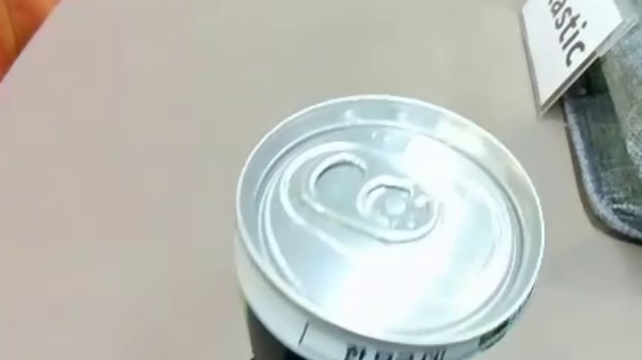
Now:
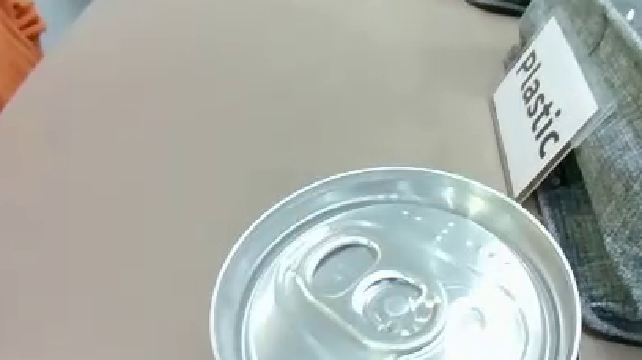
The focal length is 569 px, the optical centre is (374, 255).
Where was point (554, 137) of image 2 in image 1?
[580, 47]
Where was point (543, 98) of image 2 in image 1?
[570, 10]
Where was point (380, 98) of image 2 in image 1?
[411, 10]
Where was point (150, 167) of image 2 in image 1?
[188, 74]
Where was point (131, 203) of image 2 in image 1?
[171, 107]
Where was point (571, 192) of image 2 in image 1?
[597, 102]
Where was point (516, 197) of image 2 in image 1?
[543, 105]
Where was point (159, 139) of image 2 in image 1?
[197, 48]
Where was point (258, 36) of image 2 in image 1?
out of view
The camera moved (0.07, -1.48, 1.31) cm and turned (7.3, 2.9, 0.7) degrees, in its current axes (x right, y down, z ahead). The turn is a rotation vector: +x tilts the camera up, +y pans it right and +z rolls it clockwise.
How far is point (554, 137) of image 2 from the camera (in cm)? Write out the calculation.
Same point in image 1: (580, 47)
Lens distortion: too large to triangulate
Depth ≈ 29.6 cm
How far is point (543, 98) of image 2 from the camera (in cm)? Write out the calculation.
Same point in image 1: (570, 10)
Lens distortion: too large to triangulate
Depth ≈ 31.9 cm
